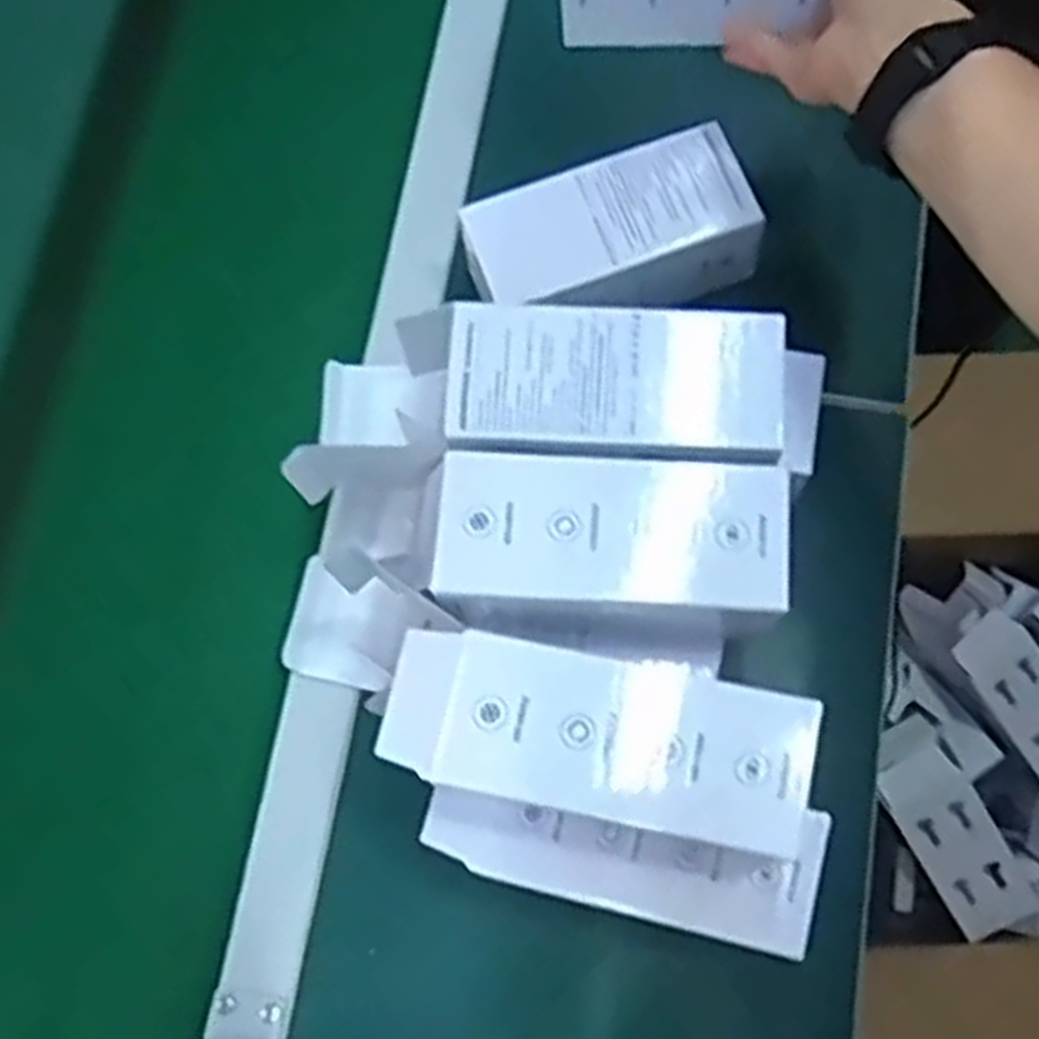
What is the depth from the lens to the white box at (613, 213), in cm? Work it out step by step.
Edge pixels: (477, 287), (754, 194)
True size parallel to the image plane ≈ 17.6 cm
Size in pixels = √((754 - 477)² + (287 - 194)²) = 292 px
Focal length ≈ 1090 px
Distance from the camera = focal length × true size / size in pixels = 1090 × 17.6 / 292 = 65.7 cm
